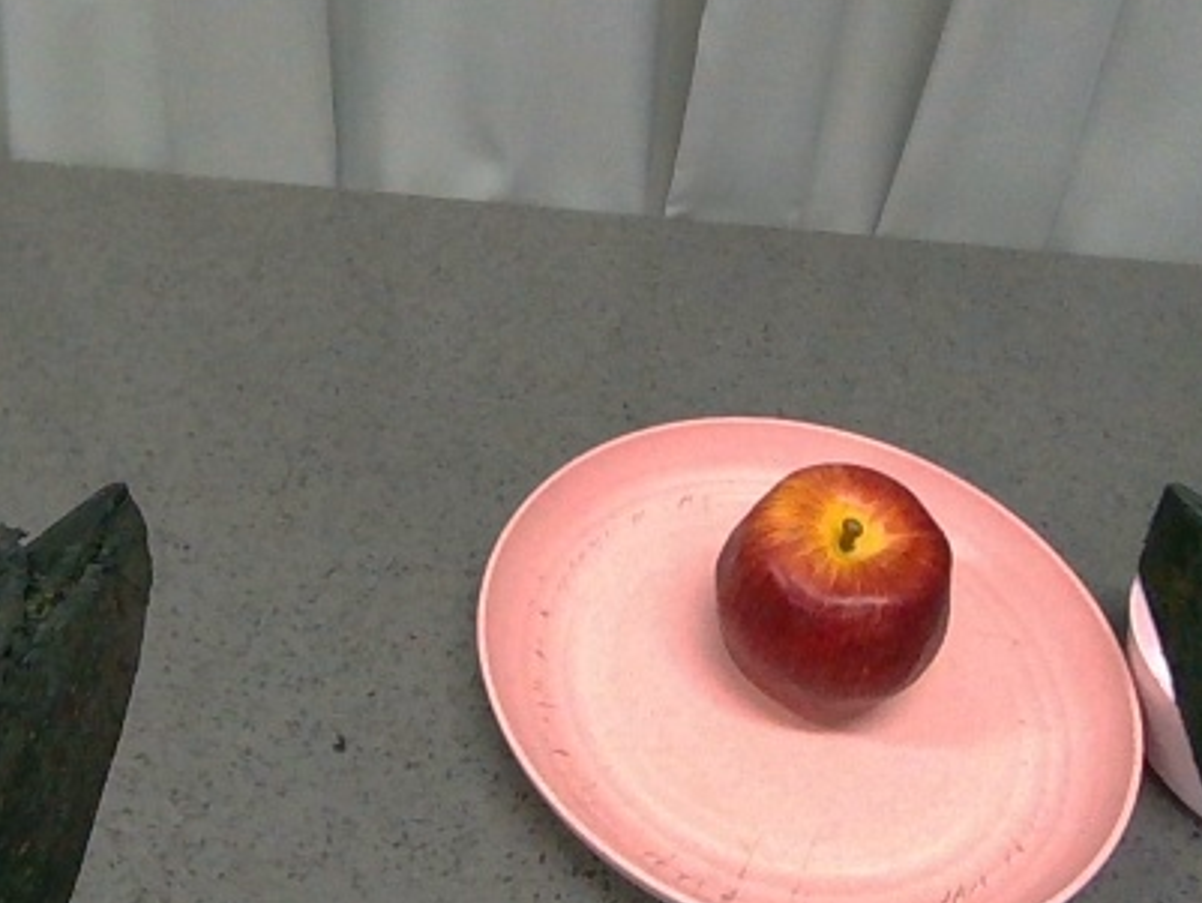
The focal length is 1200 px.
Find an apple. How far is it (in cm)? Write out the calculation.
Location: (834, 571)
Edges: (749, 677), (921, 505)
Size in the image = √((921 − 749)² + (677 − 505)²) = 243 px
Real size ≈ 8.2 cm
Depth = focal length × real size / size in the image = 1200 × 8.2 / 243 = 40.5 cm
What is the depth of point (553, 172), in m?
0.731
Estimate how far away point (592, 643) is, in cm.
43.9
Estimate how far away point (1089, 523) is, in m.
0.521
